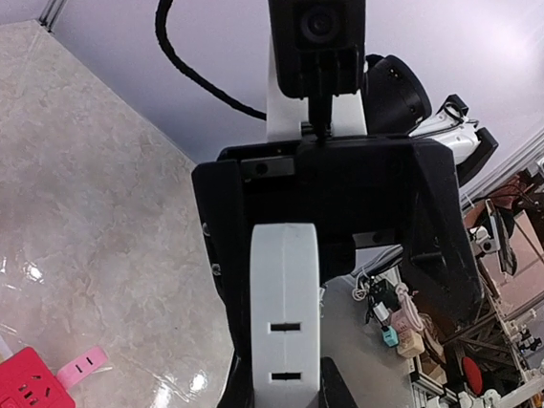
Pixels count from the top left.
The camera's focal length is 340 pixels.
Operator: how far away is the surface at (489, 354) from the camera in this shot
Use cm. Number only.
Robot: 301.0
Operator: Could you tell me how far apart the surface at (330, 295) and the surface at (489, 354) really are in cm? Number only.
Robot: 359.1
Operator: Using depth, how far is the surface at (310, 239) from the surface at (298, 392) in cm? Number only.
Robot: 3.7
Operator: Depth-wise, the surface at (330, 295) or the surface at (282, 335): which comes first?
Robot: surface at (282, 335)
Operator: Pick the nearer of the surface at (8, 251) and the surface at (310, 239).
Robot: surface at (310, 239)
